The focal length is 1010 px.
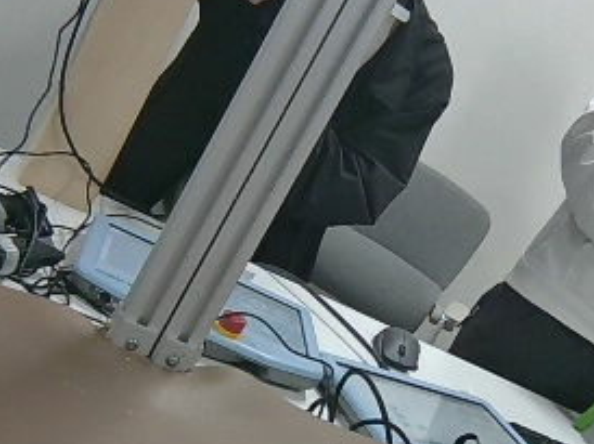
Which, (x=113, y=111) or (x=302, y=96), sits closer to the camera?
(x=302, y=96)

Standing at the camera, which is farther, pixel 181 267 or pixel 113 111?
pixel 113 111

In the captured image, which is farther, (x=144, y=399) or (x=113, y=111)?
(x=113, y=111)

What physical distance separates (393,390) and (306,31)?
641 millimetres

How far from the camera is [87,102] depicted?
1311 millimetres

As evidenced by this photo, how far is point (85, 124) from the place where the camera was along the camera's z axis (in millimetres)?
1318

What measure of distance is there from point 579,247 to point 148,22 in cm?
85.8

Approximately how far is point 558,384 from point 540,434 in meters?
0.33

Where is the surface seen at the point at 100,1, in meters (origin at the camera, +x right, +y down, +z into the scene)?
(-0.238, -0.268, 1.301)

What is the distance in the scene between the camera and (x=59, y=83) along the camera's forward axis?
1.30 m

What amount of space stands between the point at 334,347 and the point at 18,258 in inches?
18.62

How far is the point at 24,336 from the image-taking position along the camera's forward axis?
0.70m

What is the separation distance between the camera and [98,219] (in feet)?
4.08

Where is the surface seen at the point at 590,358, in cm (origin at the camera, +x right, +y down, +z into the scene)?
(51.7, 23.8, 172.7)

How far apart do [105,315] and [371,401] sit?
315mm

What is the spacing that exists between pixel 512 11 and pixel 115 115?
1.71 meters

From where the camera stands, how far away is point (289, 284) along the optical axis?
1.51m

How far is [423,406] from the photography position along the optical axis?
4.047ft

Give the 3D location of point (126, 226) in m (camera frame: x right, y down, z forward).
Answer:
(-0.208, 0.007, 1.274)

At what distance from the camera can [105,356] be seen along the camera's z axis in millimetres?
735

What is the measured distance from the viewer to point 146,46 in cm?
130.2
